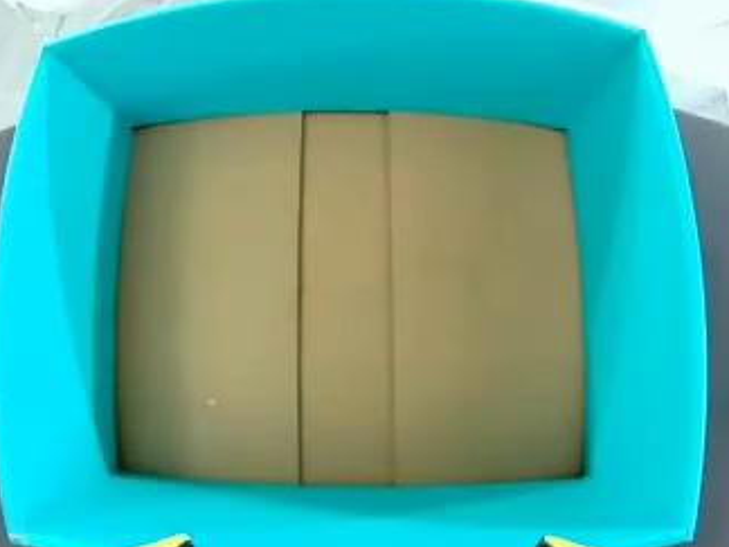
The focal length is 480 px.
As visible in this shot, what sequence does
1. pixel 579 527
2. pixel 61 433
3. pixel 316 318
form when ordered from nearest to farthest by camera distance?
1. pixel 579 527
2. pixel 61 433
3. pixel 316 318

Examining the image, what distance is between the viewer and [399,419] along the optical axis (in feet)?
1.039

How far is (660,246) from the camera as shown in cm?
23.5

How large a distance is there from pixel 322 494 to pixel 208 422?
9.8cm

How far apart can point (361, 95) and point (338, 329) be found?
0.174 metres

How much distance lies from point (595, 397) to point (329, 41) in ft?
0.987

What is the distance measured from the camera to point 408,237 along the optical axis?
1.121 ft

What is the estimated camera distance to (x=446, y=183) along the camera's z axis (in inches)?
13.77

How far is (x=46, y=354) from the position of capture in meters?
0.240

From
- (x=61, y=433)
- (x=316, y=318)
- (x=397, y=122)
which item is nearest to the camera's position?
(x=61, y=433)

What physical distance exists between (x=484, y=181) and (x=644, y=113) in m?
0.137

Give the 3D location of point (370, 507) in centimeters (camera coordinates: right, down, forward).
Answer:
(0.3, 13.9, 26.0)

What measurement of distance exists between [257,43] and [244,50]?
12mm

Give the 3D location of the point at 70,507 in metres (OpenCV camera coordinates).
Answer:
(-0.182, 0.133, 0.224)

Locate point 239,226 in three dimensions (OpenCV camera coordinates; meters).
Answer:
(-0.091, -0.037, 0.342)

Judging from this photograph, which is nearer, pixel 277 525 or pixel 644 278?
pixel 277 525

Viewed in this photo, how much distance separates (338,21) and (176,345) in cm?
24.5

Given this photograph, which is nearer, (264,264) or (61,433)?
(61,433)

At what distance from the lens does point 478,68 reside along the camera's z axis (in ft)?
0.976

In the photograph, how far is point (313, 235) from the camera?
0.341 m

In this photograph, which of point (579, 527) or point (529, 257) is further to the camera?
point (529, 257)

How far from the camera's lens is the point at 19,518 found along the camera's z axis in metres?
0.181

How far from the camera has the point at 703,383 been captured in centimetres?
19.4
